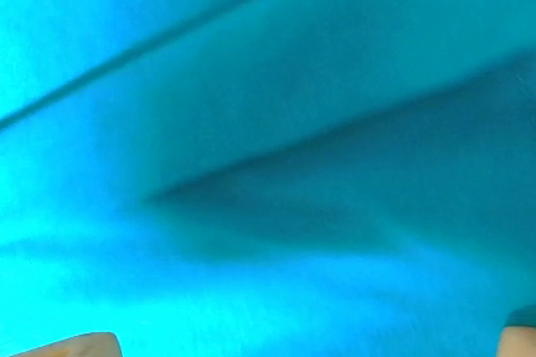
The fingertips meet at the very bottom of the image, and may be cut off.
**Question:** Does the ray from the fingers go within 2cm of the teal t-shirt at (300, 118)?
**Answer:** no

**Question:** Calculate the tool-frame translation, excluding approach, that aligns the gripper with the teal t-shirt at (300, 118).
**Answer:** left: 0.2cm / up: 3.9cm

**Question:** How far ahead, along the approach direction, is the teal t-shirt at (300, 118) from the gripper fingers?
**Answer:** 2.4cm

